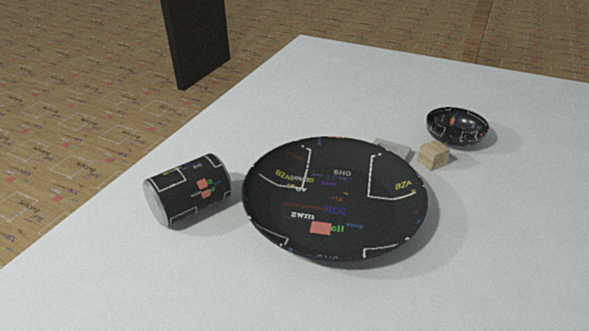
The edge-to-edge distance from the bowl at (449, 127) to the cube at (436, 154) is 17mm.
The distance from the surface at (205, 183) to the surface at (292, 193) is 140mm.
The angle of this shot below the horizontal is 38 degrees.
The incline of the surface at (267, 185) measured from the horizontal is 31 degrees.
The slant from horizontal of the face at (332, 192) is 0 degrees.
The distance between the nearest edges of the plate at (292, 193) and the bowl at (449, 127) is 106mm.
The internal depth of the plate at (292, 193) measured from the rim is 34mm.
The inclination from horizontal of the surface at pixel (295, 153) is 42 degrees.
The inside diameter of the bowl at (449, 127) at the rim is 106mm.
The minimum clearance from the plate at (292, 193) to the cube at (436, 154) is 54mm.
